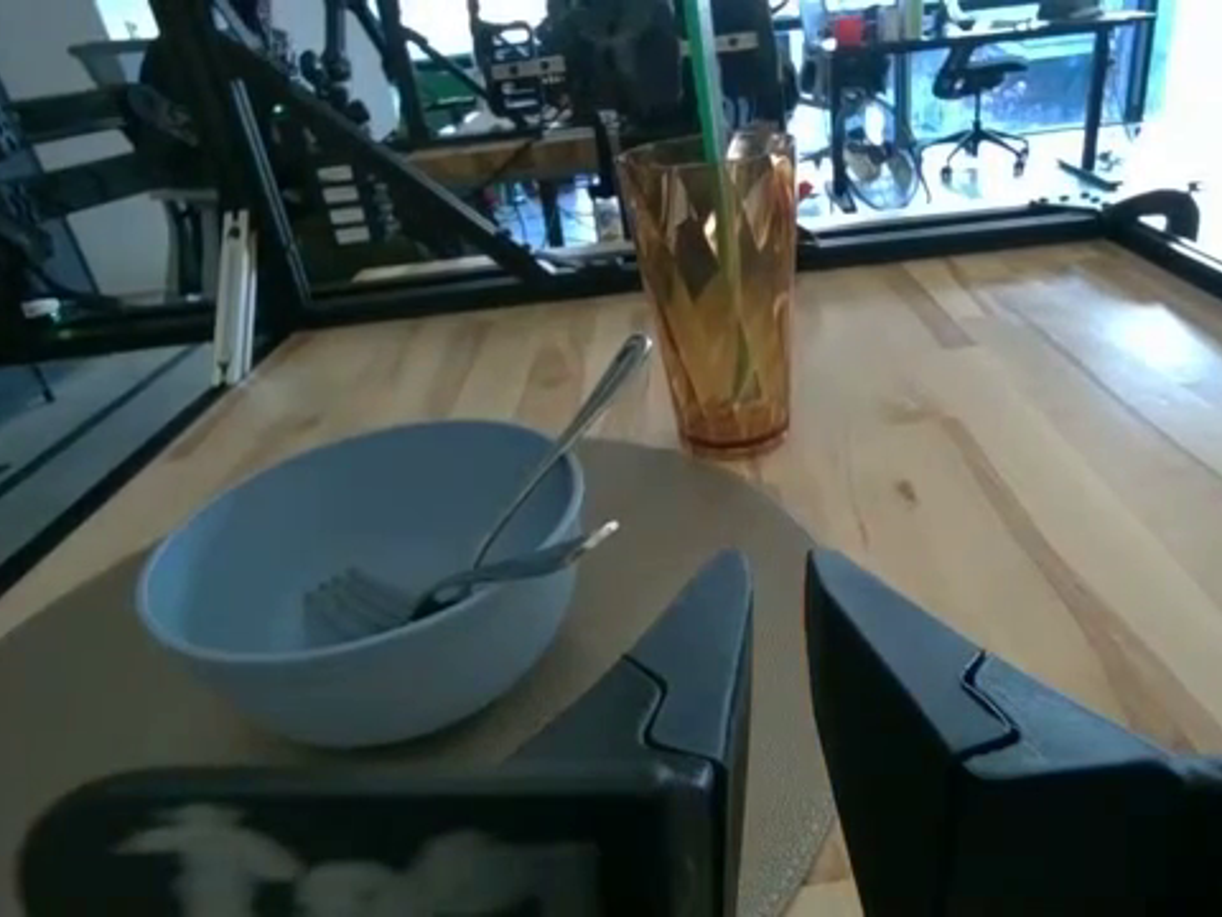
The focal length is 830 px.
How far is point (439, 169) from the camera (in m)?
1.678
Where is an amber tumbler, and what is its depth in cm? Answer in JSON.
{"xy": [714, 271], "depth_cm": 39.6}
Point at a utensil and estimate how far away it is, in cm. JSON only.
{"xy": [347, 615], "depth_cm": 33.5}
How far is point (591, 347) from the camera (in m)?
0.623
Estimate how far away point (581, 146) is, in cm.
165.8
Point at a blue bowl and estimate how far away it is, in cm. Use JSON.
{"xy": [380, 505], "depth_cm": 35.4}
